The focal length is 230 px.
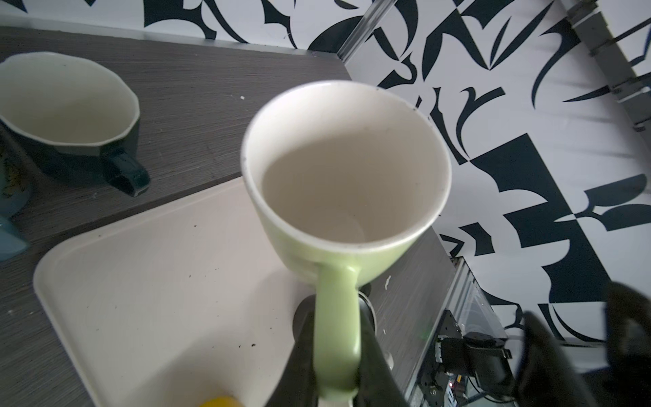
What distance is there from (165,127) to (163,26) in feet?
0.64

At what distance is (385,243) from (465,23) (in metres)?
0.69

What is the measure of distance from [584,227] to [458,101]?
15.85 inches

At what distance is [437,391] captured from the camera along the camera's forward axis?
0.45m

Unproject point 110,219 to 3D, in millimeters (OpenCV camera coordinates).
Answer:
(-256, 27, 259)

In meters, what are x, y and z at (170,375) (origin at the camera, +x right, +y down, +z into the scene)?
(-0.176, 0.182, 0.244)

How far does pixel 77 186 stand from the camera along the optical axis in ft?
0.83

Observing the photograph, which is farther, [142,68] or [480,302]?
[480,302]

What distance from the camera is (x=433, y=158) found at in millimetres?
98

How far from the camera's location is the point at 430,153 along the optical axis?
0.10 meters

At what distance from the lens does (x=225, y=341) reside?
28.4 cm

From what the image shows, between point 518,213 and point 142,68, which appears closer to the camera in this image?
point 142,68

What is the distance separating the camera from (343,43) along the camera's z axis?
714 mm

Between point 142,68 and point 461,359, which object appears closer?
point 142,68

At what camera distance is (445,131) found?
2.126 ft

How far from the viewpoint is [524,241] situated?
613 millimetres

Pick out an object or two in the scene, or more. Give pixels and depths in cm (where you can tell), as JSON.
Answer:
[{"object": "mug", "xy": [345, 176]}, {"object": "tray", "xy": [158, 282], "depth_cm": 26.5}]

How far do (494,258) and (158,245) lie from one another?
806mm
